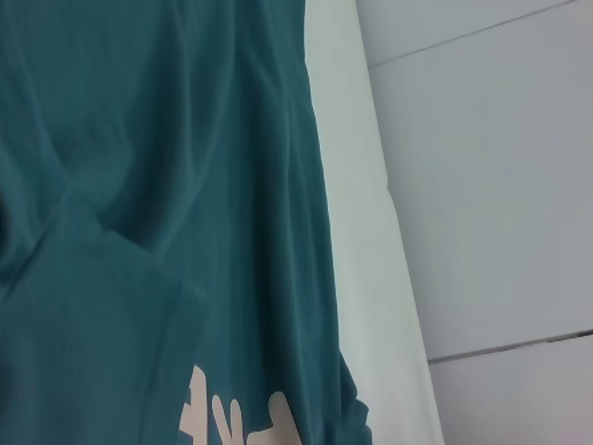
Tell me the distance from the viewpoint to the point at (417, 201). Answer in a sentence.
The picture puts the point at (417, 201) at a depth of 993 mm.
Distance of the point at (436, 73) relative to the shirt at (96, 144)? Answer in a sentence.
A straight line from the shirt at (96, 144) to the point at (436, 73) would be 768 mm long.
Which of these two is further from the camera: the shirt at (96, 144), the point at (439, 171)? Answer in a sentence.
In this photo, of the shirt at (96, 144) and the point at (439, 171), the more distant one is the point at (439, 171).
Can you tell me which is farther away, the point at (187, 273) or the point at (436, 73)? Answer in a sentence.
Of the two, the point at (187, 273) and the point at (436, 73), the farther is the point at (436, 73).
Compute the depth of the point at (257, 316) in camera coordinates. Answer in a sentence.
The picture puts the point at (257, 316) at a depth of 435 mm.
